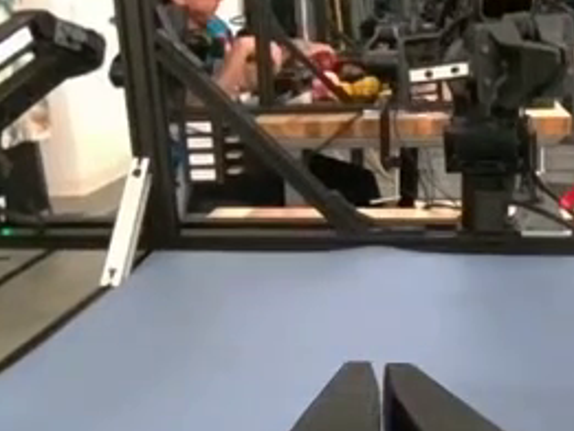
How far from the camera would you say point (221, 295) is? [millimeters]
689 mm
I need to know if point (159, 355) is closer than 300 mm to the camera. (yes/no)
no
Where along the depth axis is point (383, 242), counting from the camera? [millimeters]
788 mm
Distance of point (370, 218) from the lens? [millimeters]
812 mm
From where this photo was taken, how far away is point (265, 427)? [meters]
0.459 m
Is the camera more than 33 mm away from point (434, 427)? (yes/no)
yes
